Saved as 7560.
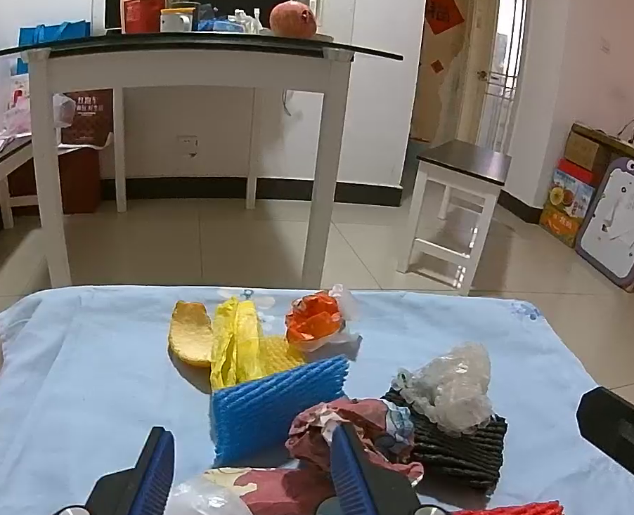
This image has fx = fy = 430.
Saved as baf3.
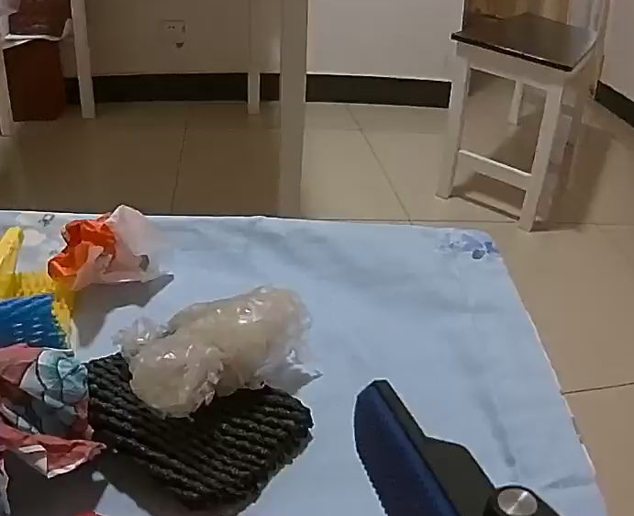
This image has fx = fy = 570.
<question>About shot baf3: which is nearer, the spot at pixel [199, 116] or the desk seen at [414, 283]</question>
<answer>the desk seen at [414, 283]</answer>
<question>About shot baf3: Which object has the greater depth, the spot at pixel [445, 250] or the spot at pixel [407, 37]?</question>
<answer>the spot at pixel [407, 37]</answer>
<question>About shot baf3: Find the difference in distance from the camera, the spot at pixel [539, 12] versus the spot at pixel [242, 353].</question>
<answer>about 2.87 metres</answer>
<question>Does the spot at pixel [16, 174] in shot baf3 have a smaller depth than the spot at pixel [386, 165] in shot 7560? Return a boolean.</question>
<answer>true</answer>
